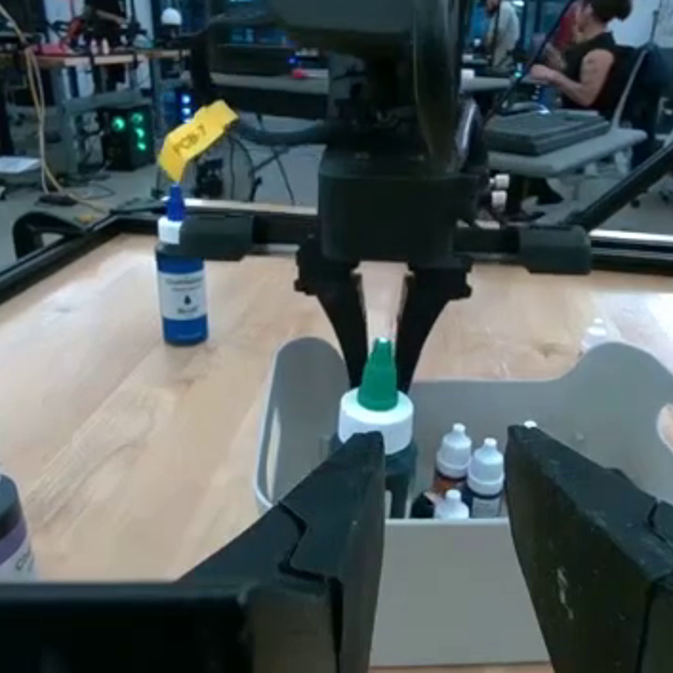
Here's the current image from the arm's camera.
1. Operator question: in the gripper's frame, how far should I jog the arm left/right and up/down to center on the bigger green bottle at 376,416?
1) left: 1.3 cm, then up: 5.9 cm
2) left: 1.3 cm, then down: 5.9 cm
2
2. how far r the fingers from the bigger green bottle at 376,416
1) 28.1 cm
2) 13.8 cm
2
